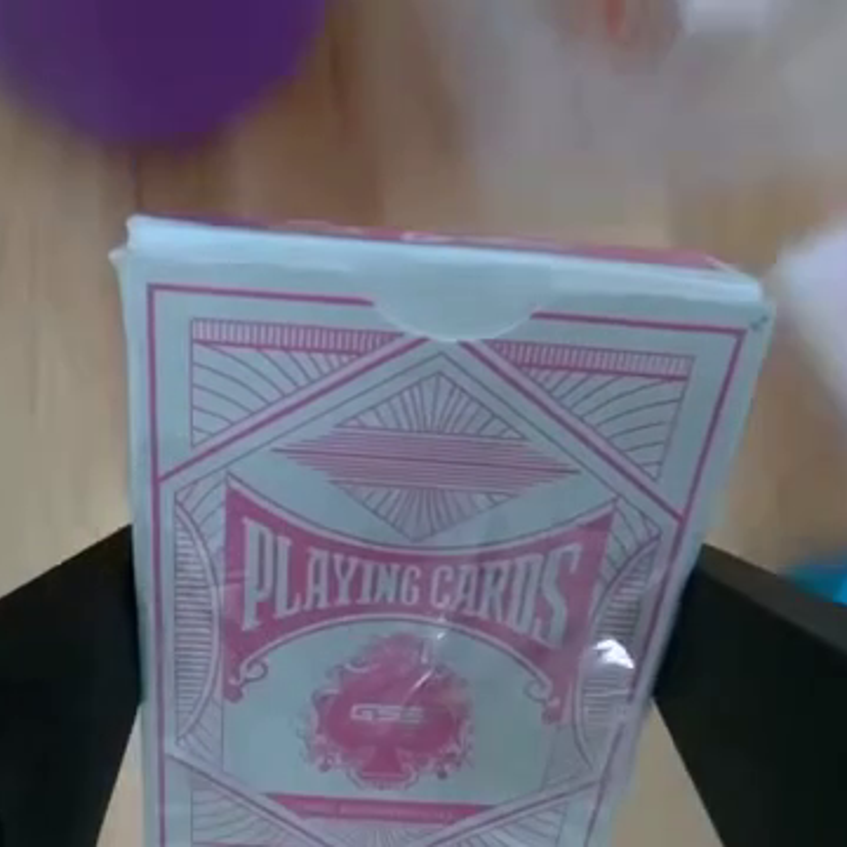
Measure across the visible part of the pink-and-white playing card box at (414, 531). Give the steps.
Physical size ≈ 6.7 cm
Endpoints: (135, 531), (702, 531)
Size in the image = 702 − 135 = 567 px
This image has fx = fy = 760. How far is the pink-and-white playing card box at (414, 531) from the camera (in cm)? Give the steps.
Distance = focal length × physical size / size in the image = 760 × 6.7 / 567 = 9.0 cm
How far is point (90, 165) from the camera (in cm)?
24.0
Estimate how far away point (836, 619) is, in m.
0.075
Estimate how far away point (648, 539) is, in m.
0.090
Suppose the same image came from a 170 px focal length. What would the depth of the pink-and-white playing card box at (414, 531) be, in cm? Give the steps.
Distance = focal length × physical size / size in the image = 170 × 6.7 / 567 = 2.0 cm
